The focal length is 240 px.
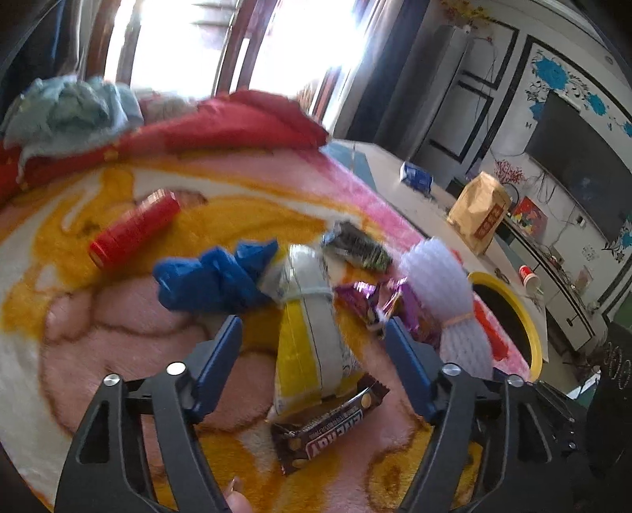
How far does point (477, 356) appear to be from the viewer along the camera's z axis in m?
0.14

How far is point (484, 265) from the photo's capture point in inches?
27.02

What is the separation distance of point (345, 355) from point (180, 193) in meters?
0.24

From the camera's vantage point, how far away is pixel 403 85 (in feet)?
5.36

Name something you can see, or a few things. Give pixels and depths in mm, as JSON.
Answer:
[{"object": "crumpled blue glove", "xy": [213, 276], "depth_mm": 143}, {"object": "dark wrapper", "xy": [355, 246], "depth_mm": 244}, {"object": "red cylinder", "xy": [134, 229], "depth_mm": 152}, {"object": "brown chocolate bar", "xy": [331, 425], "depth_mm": 110}]

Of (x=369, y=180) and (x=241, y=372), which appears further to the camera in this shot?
(x=369, y=180)

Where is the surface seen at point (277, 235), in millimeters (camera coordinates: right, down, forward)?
(-37, -24, 240)

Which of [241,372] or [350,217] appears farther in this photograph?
[350,217]

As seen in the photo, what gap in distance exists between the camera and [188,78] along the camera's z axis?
1.00m

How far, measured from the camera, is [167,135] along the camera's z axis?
0.28m

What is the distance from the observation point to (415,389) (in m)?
0.07

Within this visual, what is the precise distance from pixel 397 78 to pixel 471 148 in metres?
0.98

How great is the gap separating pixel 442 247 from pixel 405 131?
87.09 inches

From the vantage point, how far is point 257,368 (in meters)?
0.14

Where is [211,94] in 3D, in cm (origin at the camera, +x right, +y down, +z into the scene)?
(-65.2, -104.7, 117.7)

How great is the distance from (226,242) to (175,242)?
0.158 feet

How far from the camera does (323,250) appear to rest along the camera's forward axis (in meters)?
0.24

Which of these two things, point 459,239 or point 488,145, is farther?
point 488,145
